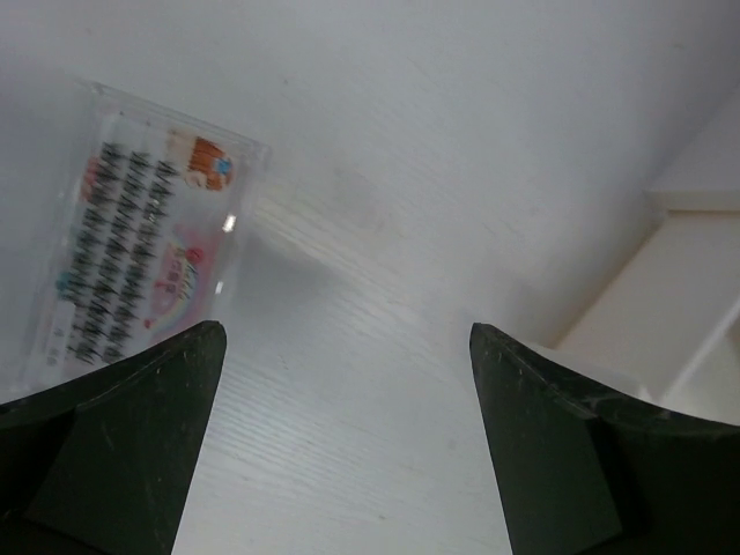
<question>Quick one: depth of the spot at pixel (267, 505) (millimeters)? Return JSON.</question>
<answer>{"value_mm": 203}</answer>
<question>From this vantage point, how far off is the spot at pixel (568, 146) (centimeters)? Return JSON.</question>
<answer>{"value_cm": 23.1}</answer>
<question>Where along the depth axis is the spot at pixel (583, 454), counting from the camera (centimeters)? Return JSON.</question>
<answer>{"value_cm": 7.3}</answer>
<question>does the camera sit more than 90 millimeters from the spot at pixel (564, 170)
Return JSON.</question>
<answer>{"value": true}</answer>
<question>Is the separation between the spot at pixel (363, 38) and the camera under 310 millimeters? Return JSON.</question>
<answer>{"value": true}</answer>
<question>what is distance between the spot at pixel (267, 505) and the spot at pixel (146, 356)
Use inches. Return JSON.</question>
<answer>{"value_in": 4.9}</answer>
